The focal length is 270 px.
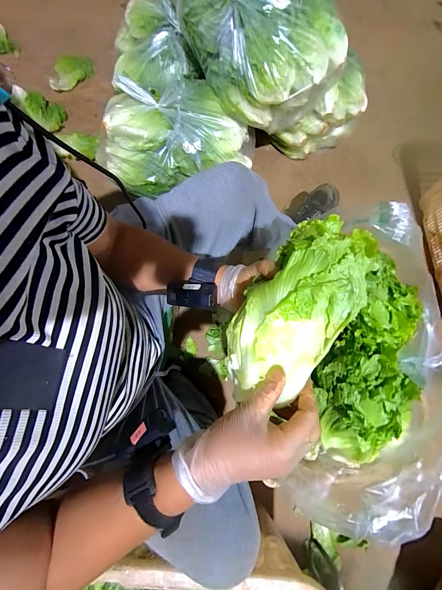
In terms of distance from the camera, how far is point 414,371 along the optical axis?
0.453m

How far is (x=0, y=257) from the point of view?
19.1 cm

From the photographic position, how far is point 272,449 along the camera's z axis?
0.238 metres

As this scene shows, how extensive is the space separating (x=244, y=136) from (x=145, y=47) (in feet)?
1.337

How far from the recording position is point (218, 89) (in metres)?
0.744

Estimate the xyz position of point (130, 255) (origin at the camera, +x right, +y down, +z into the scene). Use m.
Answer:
(-0.131, -0.057, 0.393)

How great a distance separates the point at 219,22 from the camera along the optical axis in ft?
2.060

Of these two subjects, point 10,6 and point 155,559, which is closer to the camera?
point 155,559

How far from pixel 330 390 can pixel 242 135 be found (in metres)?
0.677

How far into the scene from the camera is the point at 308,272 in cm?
27.1

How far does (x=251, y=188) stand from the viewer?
1.564ft

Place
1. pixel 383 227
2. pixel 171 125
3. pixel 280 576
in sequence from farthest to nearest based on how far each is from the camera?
pixel 171 125 > pixel 280 576 > pixel 383 227

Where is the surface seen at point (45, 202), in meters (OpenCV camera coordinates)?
(-0.137, -0.072, 0.210)

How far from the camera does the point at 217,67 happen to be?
2.327 feet

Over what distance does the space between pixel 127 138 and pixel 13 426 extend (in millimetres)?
718

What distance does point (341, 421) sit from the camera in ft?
1.479

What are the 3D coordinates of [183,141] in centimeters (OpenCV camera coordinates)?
(-9.7, -40.2, 70.8)

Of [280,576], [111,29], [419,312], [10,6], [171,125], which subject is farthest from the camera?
[10,6]

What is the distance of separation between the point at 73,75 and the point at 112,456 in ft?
4.358

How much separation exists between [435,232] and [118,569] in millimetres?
1168

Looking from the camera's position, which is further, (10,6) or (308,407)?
(10,6)

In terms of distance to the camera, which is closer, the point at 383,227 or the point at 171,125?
the point at 383,227

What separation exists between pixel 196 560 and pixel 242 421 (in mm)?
251
